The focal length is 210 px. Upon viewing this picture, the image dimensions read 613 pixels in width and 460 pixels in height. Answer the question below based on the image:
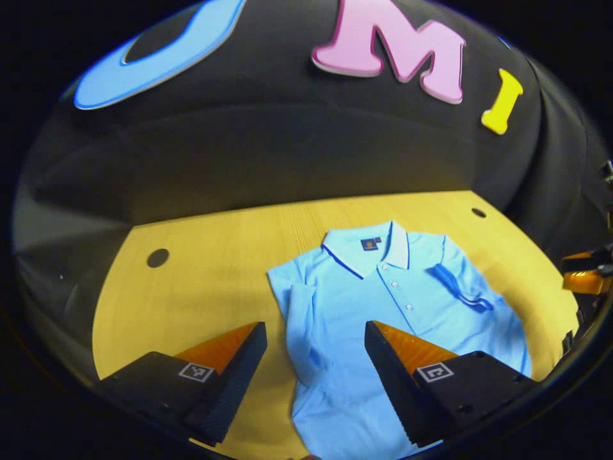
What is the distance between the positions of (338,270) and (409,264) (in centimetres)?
13.0

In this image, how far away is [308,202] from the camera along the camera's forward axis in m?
0.479

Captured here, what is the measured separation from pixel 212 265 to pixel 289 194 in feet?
0.749

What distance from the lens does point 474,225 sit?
1.397 ft

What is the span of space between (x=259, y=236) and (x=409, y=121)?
15.37 inches

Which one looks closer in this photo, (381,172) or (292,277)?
(292,277)

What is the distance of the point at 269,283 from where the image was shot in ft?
0.982

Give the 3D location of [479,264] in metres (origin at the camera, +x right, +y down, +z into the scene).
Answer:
(0.367, 0.080, 0.312)

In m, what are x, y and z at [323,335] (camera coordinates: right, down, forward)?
(0.020, 0.148, 0.223)

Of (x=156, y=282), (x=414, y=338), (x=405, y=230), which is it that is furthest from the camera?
(x=405, y=230)

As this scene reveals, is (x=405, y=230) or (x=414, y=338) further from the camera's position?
(x=405, y=230)

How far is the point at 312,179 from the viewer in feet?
1.333

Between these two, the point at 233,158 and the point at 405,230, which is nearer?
the point at 233,158

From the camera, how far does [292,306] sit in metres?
0.248

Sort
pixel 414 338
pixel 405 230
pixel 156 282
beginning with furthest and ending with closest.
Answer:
1. pixel 405 230
2. pixel 156 282
3. pixel 414 338

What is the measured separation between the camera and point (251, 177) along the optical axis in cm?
36.4

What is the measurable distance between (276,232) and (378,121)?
1.011 ft

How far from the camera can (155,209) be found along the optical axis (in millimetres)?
363

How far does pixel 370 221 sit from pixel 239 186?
0.935 feet

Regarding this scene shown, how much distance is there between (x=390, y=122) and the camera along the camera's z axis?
303 millimetres

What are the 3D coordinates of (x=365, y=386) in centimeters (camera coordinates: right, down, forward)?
(6.5, 20.3, 16.0)

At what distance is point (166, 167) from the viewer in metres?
0.280

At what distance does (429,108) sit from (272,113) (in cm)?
29.5
